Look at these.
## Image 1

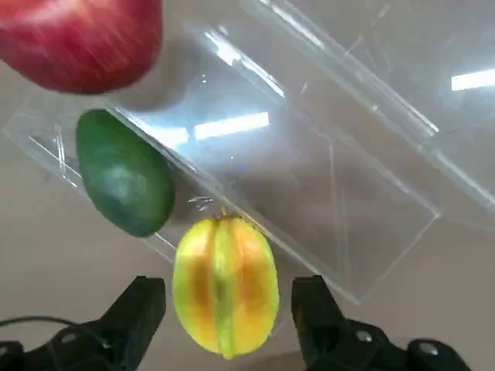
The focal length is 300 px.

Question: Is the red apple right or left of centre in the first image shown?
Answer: Left

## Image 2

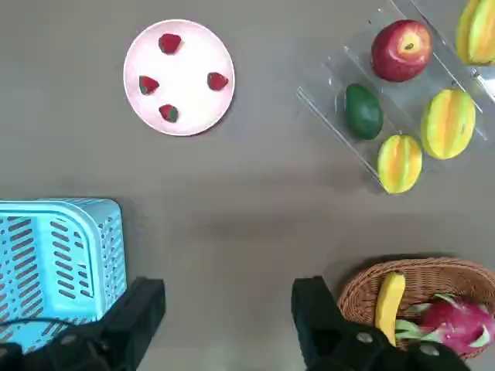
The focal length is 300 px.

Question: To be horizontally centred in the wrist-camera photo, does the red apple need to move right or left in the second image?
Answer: Left

